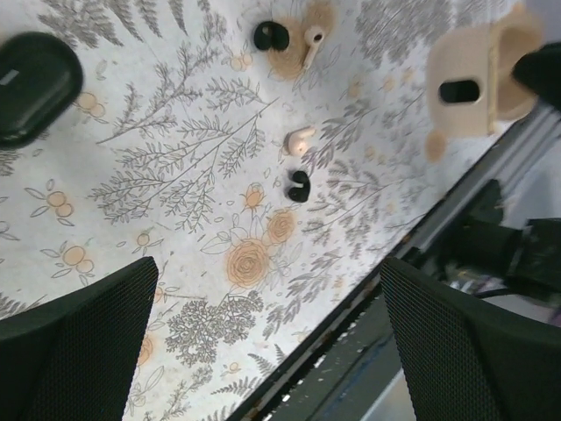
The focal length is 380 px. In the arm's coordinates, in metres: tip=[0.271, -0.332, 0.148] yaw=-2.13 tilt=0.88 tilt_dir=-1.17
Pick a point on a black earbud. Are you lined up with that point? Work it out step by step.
Black earbud: at (298, 193)
Going straight down, the gripper lands at: (160, 211)
Gap right in the image ~ 0.112 m
Gap up in the image ~ 0.005 m
Image right, in the arm's axes = (cos(yaw), sin(yaw)) = (cos(-2.13), sin(-2.13)) = (-0.531, -0.848)
Image up, in the arm's axes = (-sin(yaw), cos(yaw)) = (0.848, -0.531)
Move = gap right * image right + gap up * image up = 0.112 * (-0.531, -0.848) + 0.005 * (0.848, -0.531) = (-0.055, -0.098) m
New position = tip + move = (0.271, -0.332) + (-0.055, -0.098) = (0.216, -0.430) m
Length of the move = sqrt((-0.055)**2 + (-0.098)**2) = 0.112 m
Lined up (within 0.02 m)? 0.112 >= 0.02, so no
